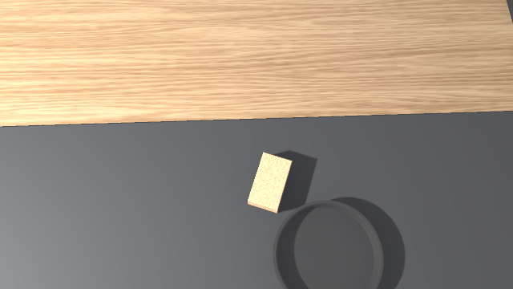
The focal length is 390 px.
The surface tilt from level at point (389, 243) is 0 deg.
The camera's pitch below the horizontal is 72 deg.
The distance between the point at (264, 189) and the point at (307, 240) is 3.0 inches.
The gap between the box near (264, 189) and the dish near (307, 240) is 0.5 inches.
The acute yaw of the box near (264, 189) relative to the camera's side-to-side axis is 72 deg.
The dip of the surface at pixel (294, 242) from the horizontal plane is 0 deg.
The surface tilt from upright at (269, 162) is 90 deg.
